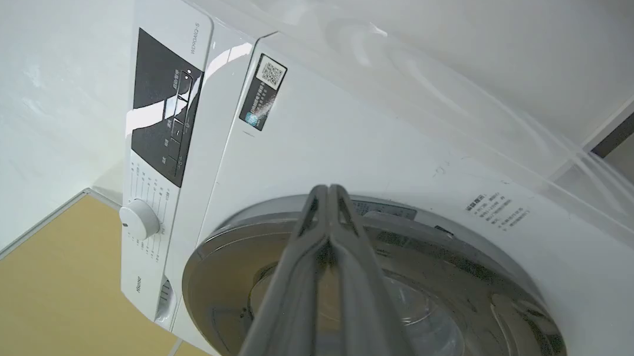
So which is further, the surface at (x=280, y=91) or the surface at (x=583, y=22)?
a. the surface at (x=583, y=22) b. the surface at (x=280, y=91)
a. the surface at (x=583, y=22)
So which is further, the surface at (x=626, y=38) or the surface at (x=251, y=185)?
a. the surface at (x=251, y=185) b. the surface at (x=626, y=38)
b. the surface at (x=626, y=38)
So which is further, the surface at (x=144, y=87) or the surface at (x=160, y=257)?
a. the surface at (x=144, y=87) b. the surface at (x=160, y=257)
b. the surface at (x=160, y=257)
